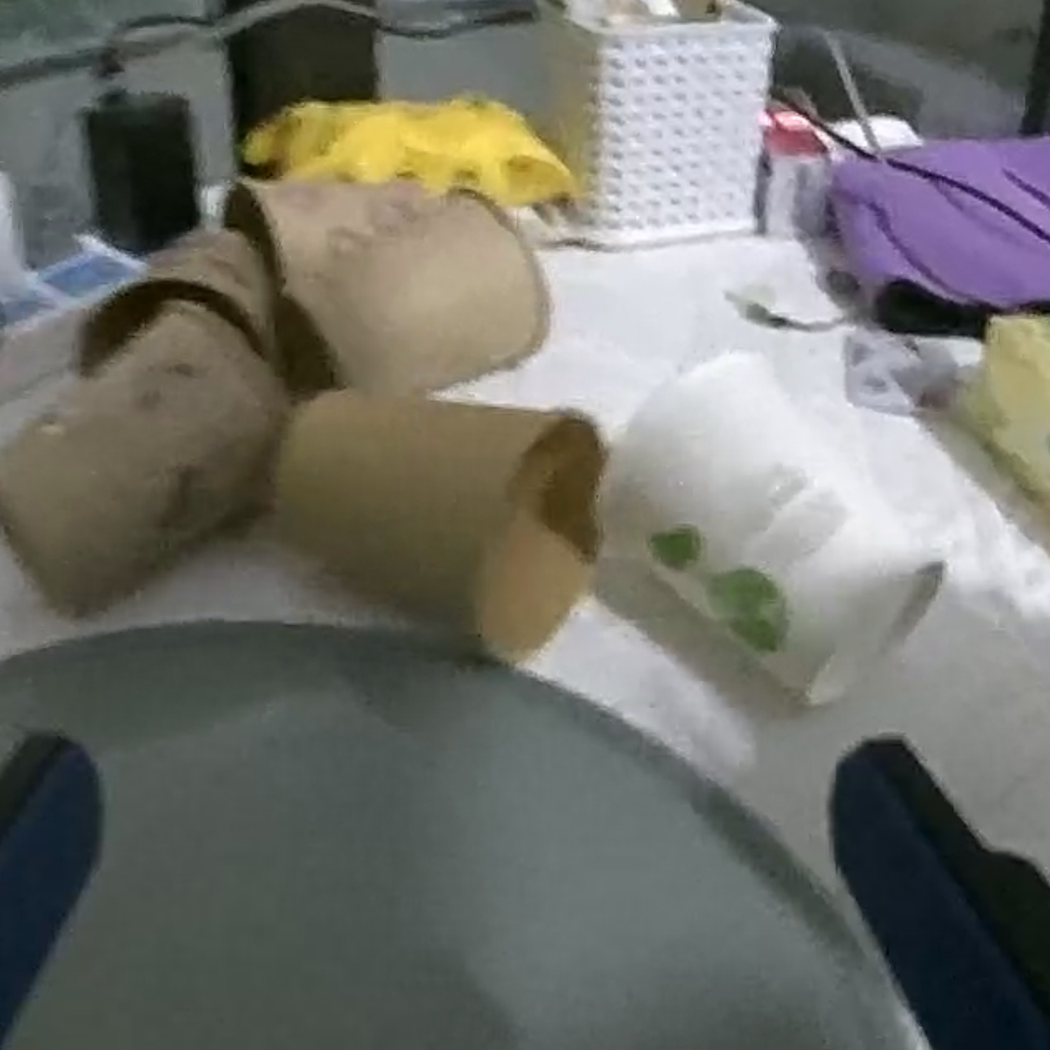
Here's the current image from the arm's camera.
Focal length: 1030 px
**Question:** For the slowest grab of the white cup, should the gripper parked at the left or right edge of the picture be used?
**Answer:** Left

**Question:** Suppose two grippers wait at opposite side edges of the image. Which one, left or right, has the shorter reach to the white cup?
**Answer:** Right

